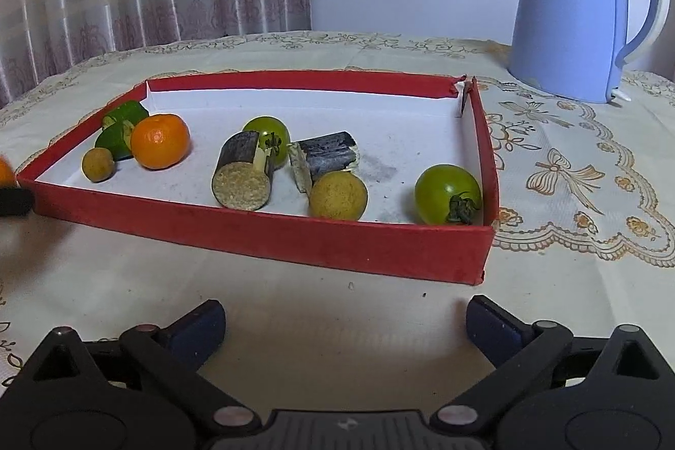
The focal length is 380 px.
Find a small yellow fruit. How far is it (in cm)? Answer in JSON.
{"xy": [339, 194], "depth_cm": 18.6}
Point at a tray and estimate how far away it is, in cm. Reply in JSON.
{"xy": [407, 122], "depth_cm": 29.6}
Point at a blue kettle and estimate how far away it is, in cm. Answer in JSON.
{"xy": [572, 49], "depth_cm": 35.1}
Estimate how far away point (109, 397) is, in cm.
5.3
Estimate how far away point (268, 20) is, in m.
1.215
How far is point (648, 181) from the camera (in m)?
0.235
